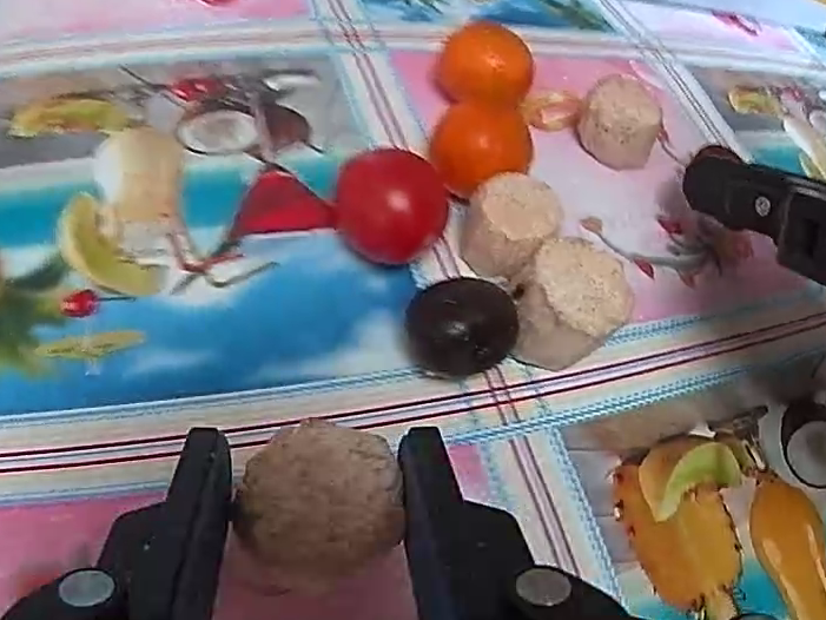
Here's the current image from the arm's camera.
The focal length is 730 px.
Can you estimate how wide the dark fruit at (x=458, y=323) actually is? [m] A rough figure will do. 0.03 m
Depth reading at the dark fruit at (x=458, y=323)? [m] A rough figure will do. 0.16 m
